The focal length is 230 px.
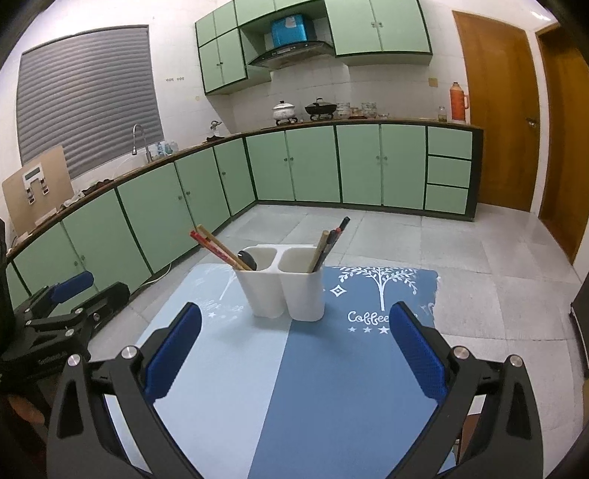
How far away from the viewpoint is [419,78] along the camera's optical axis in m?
1.495

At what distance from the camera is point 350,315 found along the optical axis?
39.8 centimetres

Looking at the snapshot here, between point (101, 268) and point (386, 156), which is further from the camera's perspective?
point (386, 156)

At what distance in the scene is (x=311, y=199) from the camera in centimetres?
213.5

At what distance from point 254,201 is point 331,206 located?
2.797 ft

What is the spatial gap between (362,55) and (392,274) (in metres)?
1.797

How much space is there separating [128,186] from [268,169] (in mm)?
1339

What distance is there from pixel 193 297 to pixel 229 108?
9.008ft

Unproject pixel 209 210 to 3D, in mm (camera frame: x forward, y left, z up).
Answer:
(1832, 718, 246)

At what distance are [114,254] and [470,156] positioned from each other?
257.5 centimetres

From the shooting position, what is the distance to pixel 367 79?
5.701ft

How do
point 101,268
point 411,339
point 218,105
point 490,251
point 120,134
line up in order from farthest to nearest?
point 218,105, point 120,134, point 490,251, point 101,268, point 411,339

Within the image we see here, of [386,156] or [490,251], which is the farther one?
[386,156]

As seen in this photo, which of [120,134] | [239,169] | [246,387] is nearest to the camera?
[246,387]

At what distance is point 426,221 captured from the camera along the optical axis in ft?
5.294

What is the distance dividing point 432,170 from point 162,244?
2091 mm

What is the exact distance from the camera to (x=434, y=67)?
135.7cm

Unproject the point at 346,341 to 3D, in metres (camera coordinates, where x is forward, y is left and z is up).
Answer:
(0.350, -0.087, -0.171)

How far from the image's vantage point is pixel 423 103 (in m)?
1.613

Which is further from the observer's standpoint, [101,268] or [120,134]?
[120,134]

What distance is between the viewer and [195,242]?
1.731m

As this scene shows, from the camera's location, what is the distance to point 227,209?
6.740ft

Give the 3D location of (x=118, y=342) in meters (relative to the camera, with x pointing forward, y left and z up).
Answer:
(0.960, 1.052, -0.612)
